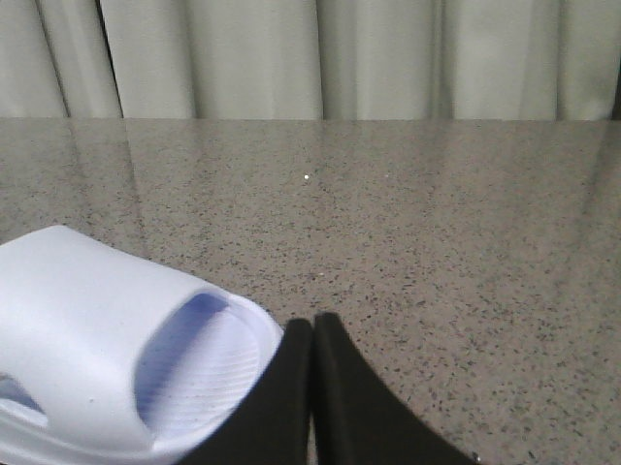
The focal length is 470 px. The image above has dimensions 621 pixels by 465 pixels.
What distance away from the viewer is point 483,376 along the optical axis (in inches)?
8.42

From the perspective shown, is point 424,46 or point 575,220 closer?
point 575,220

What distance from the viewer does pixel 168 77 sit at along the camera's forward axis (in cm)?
61.0

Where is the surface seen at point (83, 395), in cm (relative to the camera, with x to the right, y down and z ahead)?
(-7.6, 5.7, 15.8)

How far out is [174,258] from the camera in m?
0.31

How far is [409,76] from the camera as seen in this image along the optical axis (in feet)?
1.96

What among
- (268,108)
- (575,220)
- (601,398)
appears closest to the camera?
(601,398)

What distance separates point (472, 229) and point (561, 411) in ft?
0.53

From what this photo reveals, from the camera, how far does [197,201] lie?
39.1cm

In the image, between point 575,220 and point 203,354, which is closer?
point 203,354

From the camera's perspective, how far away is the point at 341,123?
1.982 ft

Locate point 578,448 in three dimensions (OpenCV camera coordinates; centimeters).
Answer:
(10.0, 8.5, 18.1)

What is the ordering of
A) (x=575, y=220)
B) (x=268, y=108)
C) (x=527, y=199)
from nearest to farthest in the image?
(x=575, y=220), (x=527, y=199), (x=268, y=108)

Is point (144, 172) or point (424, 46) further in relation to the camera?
point (424, 46)

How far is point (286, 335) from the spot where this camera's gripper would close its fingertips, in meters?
0.02

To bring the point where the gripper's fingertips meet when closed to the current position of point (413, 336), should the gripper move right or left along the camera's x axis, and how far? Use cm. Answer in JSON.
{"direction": "right", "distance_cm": 4.9}

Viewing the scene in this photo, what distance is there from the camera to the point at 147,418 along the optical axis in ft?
0.54

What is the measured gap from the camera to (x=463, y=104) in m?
0.61

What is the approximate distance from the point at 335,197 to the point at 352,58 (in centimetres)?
27.4

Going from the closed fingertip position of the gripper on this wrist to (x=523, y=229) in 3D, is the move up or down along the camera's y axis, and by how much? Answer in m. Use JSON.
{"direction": "up", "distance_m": 0.027}

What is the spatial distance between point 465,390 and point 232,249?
173 mm

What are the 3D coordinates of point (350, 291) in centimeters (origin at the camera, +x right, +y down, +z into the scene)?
(2.1, 4.0, 27.4)

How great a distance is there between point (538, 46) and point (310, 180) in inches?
14.10

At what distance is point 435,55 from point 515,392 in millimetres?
485

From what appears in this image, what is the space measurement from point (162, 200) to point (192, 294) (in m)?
0.20

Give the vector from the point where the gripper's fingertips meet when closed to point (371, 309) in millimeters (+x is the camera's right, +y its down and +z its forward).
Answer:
(30, 15, 140)

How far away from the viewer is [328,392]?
0.08m
